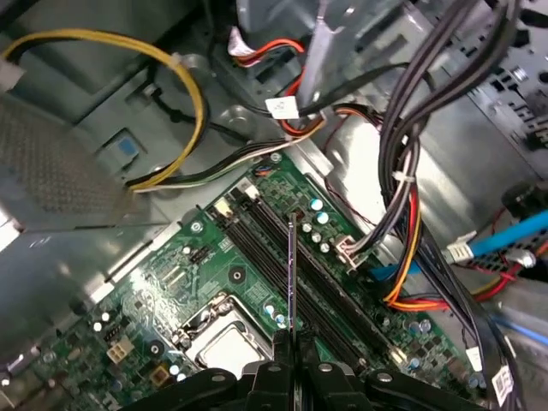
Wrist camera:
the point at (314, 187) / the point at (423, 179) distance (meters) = 0.09
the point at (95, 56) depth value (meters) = 0.20
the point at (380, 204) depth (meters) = 0.25
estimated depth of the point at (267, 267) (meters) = 0.23
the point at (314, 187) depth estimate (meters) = 0.24
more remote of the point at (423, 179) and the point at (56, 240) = point at (423, 179)
